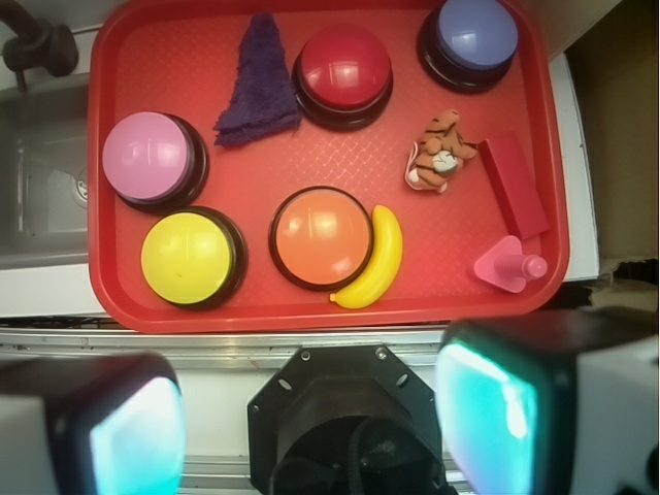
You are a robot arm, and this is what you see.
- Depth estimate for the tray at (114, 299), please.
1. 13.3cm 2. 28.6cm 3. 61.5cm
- 2.
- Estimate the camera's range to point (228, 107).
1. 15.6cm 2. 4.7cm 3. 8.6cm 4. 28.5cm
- 4.
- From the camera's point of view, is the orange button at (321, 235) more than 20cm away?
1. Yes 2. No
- 1.
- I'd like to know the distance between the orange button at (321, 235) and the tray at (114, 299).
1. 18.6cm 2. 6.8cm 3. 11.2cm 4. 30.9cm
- 1.
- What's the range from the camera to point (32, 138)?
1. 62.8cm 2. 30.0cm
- 2.
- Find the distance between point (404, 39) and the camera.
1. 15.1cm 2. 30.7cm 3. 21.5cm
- 2.
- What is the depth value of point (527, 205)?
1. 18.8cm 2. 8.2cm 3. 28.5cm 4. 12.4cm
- 3.
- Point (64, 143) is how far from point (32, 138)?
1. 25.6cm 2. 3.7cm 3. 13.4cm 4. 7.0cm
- 2.
